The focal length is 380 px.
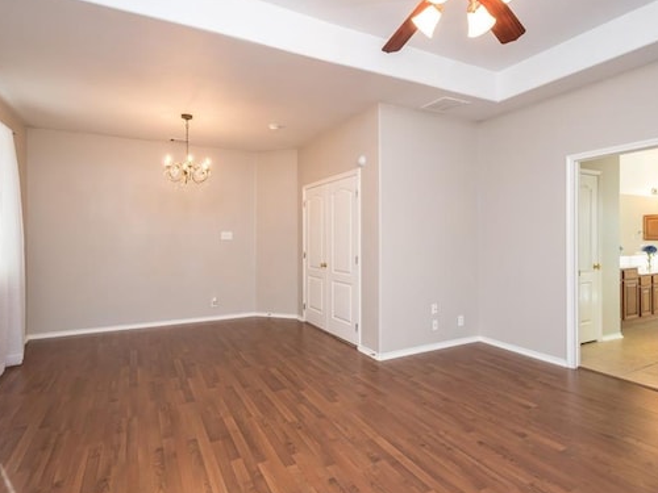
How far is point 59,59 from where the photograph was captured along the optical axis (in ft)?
10.3

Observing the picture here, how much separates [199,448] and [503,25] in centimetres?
329

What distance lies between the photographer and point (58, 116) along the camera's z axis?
4604 millimetres

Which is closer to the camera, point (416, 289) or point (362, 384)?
point (362, 384)

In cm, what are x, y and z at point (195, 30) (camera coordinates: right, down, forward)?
(-97, -157, 271)

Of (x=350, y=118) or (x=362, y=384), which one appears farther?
(x=350, y=118)

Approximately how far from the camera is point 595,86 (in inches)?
144

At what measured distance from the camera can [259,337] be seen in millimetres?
5185

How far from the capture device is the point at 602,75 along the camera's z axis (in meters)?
3.50

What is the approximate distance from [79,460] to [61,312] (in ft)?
12.0

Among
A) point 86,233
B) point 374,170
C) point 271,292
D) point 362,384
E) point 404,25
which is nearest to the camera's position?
point 404,25

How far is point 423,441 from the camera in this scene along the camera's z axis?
2549 mm

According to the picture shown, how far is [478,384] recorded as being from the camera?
11.5 feet

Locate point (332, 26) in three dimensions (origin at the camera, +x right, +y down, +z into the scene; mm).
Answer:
(28, -1895, 3206)

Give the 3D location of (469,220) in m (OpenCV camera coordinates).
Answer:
(1.83, -0.34, 4.89)

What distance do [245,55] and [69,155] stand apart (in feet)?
12.2

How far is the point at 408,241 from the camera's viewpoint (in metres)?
4.41

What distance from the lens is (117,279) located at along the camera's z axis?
18.2 feet

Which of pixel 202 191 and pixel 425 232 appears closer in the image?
pixel 425 232

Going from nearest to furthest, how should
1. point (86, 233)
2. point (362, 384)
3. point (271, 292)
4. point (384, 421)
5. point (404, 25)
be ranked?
point (404, 25) < point (384, 421) < point (362, 384) < point (86, 233) < point (271, 292)

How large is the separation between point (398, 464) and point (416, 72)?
3.34 m

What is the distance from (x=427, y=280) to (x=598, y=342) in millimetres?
2418

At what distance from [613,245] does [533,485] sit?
161 inches
